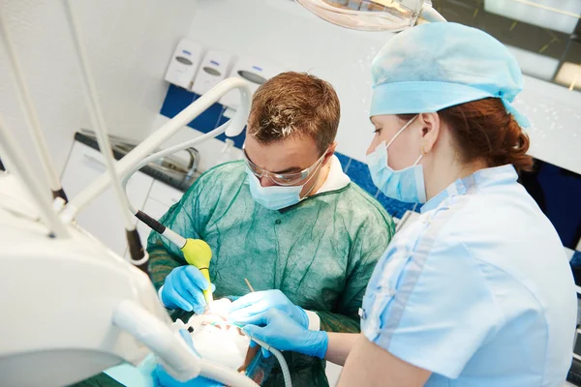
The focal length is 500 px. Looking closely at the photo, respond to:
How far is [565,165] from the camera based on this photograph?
2945 mm

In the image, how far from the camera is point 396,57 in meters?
1.20

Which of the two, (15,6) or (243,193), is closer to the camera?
(243,193)

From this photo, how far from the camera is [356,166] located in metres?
3.40

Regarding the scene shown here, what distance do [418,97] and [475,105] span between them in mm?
130

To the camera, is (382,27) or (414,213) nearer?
(382,27)

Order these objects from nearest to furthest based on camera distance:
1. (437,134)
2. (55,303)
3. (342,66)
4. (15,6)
(55,303)
(437,134)
(15,6)
(342,66)

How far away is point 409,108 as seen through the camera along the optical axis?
1139mm

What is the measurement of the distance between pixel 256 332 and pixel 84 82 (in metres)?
0.91

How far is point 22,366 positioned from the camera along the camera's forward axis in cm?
47

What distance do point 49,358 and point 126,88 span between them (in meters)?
3.47

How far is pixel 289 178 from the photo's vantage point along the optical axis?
1.48 meters

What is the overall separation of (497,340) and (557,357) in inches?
5.5

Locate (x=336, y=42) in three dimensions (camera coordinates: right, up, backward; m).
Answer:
(0.32, 1.04, -3.42)

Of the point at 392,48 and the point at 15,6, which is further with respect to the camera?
the point at 15,6

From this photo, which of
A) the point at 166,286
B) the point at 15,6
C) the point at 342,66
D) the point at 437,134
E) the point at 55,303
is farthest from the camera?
the point at 342,66

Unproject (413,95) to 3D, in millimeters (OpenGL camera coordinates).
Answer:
(283, 226, -1138)

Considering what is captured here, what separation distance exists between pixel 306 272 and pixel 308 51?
2.38 meters

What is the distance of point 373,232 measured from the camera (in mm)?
1539

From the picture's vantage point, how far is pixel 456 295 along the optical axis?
834 millimetres

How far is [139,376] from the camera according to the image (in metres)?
0.90

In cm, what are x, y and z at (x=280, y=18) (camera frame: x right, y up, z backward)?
(-7, 127, -360)

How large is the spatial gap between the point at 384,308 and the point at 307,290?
62cm
